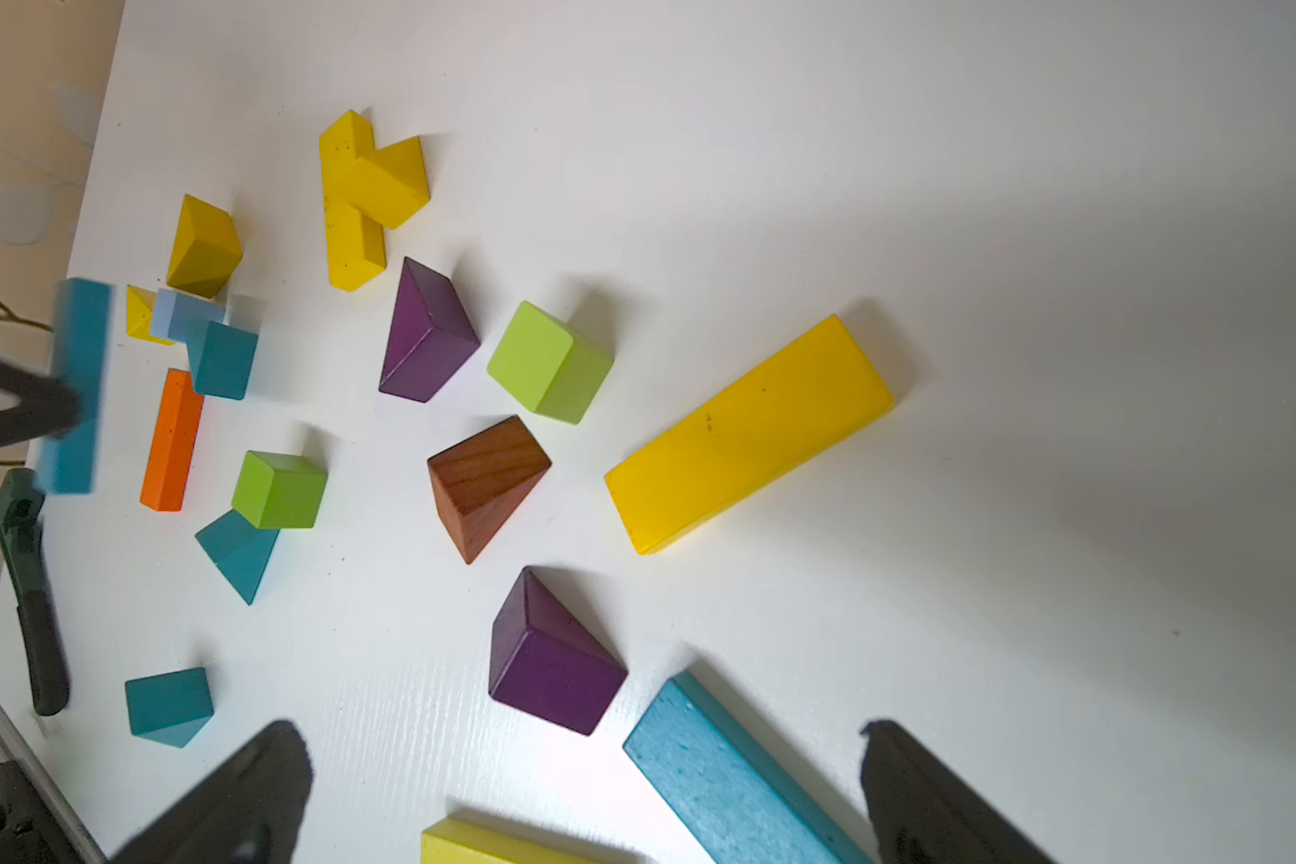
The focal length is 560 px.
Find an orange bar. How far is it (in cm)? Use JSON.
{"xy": [180, 403], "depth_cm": 36.7}
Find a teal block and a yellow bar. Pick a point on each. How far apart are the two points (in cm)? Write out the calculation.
Teal block: at (793, 863), depth ≈ 15.4 cm
Yellow bar: at (809, 396), depth ≈ 16.7 cm
Difference across the image ≈ 12.1 cm
Depth difference = 16.7 - 15.4 = 1.3 cm
Total distance = √(difference across the image² + depth difference²) = √(12.1² + 1.3²) = 12.2 cm
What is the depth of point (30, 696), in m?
0.469
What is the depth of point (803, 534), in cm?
17.8
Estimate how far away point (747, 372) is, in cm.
19.3
